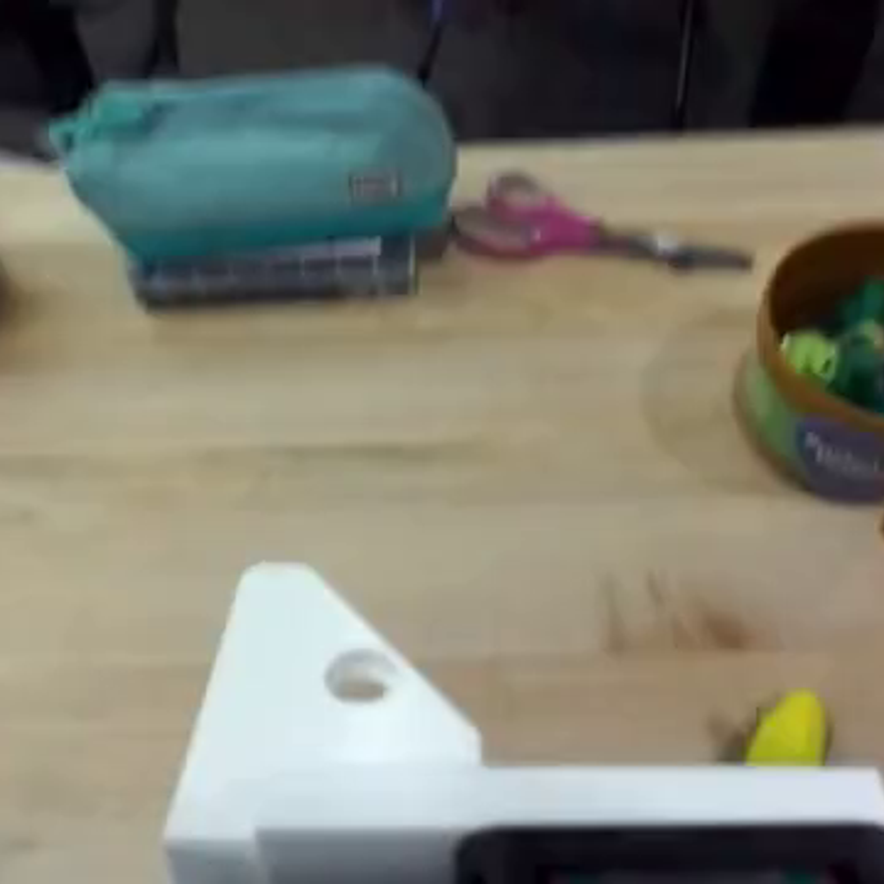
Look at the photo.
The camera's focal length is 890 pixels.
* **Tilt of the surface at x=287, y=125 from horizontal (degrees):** 45 deg
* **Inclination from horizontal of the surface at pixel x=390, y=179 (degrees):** 75 deg
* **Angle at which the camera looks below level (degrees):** 58 deg
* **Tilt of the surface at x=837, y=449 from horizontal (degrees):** 83 deg
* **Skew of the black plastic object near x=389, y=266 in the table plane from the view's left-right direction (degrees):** 1 deg
